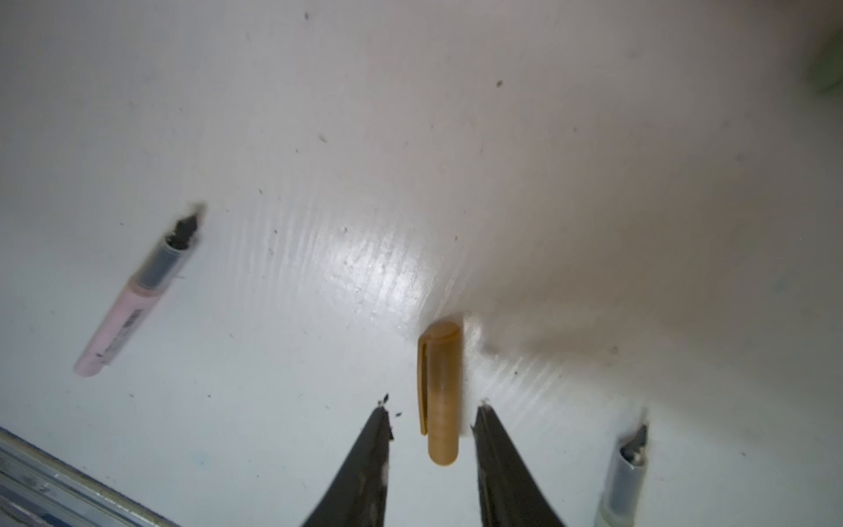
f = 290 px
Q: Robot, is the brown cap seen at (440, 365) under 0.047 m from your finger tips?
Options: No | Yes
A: Yes
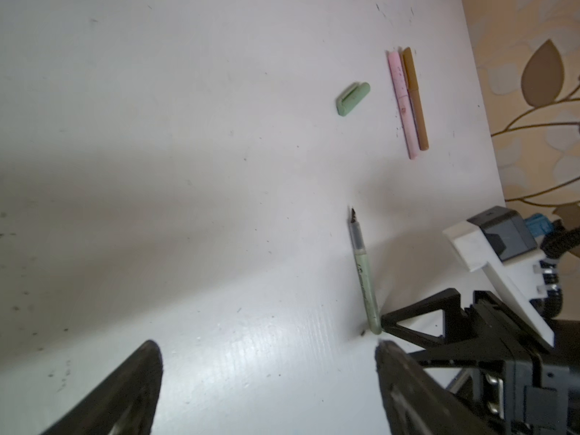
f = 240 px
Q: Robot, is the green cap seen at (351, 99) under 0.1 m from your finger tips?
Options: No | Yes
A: No
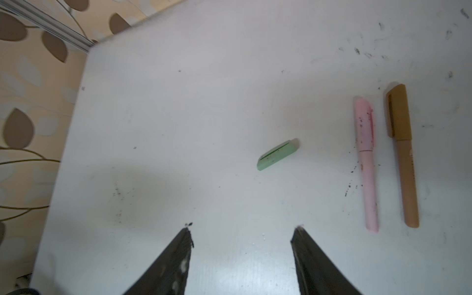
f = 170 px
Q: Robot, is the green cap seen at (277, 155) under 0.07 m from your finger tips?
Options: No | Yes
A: No
